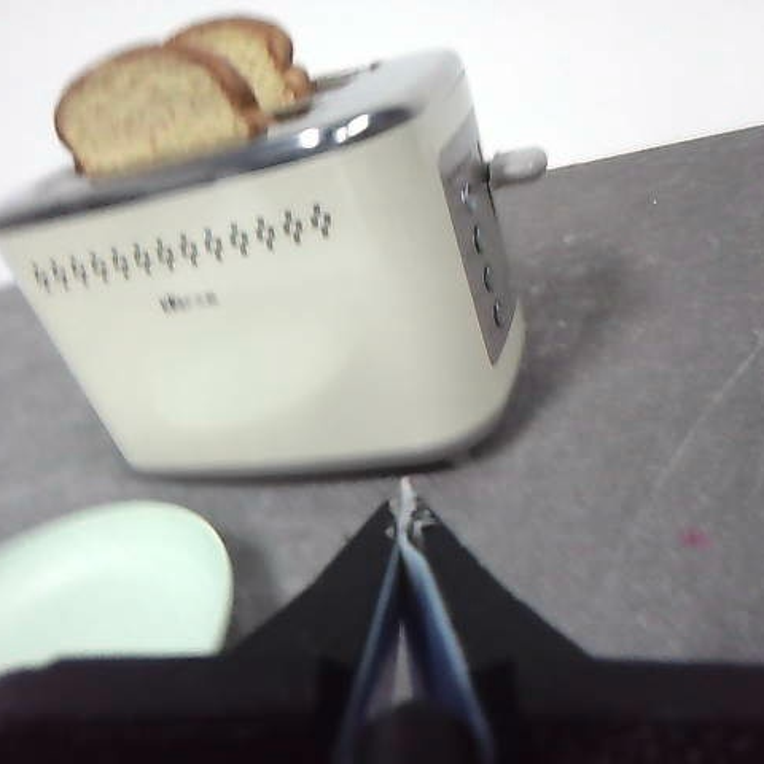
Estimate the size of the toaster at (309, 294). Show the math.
Physical size ≈ 24.4 cm
Edge pixels: (76, 379), (498, 226)
Apparent size = √((498 - 76)² + (379 - 226)²) = 449 px
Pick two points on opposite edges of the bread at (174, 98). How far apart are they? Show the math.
Physical size ≈ 9.7 cm
Edge pixels: (58, 130), (242, 80)
Apparent size = √((242 - 58)² + (130 - 80)²) = 191 px
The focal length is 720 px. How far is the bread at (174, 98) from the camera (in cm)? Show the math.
Depth = focal length · physical size / apparent size = 720 · 9.7 / 191 = 36.6 cm
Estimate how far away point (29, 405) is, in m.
0.622
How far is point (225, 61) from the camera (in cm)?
34.1
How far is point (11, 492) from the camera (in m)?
0.497
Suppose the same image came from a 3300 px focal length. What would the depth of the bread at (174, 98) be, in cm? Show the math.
Depth = focal length · physical size / apparent size = 3300 · 9.7 / 191 = 167.6 cm
